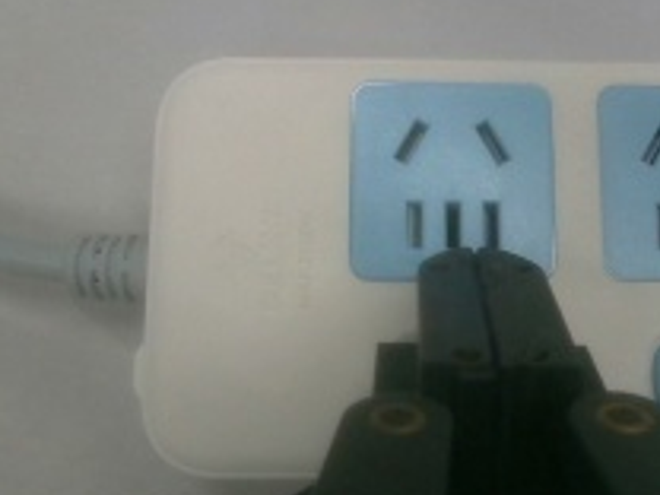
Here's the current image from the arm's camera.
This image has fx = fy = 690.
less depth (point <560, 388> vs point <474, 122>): point <560, 388>
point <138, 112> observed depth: 0.151 m
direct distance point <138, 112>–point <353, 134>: 0.057 m
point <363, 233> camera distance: 0.114 m
